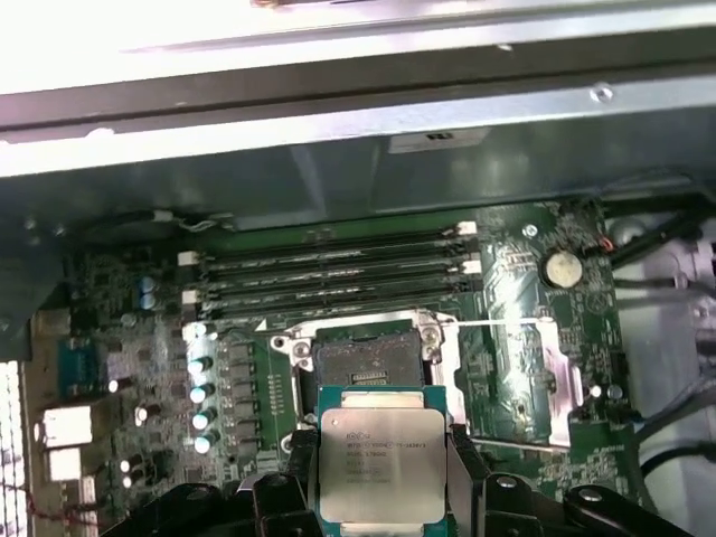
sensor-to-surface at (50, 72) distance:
26.2 centimetres
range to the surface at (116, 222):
19.1 centimetres
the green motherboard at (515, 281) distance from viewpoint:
24.8 centimetres
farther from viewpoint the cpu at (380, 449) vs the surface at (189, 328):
the surface at (189, 328)
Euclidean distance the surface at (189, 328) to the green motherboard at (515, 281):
18.1 centimetres
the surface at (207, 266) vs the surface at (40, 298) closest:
the surface at (40, 298)
